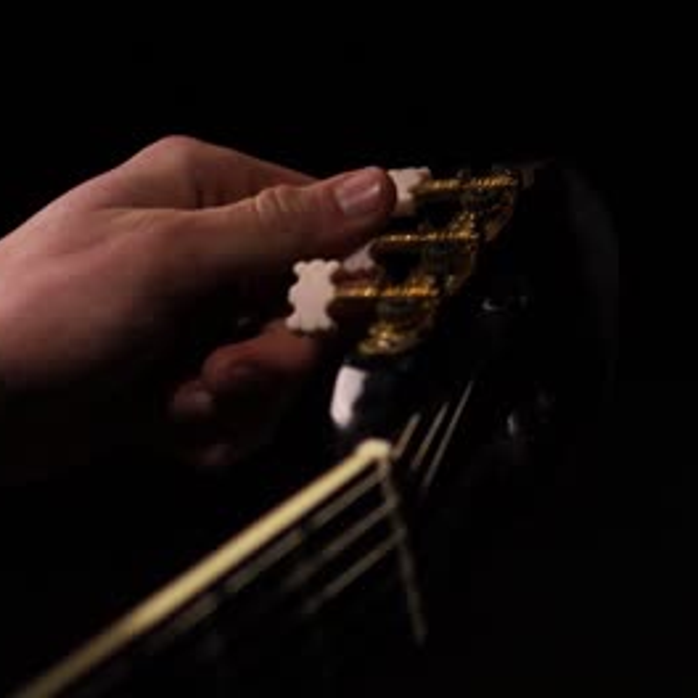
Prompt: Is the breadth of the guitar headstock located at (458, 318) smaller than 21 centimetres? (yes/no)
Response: yes

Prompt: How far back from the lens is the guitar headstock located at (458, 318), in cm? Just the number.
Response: 55.0

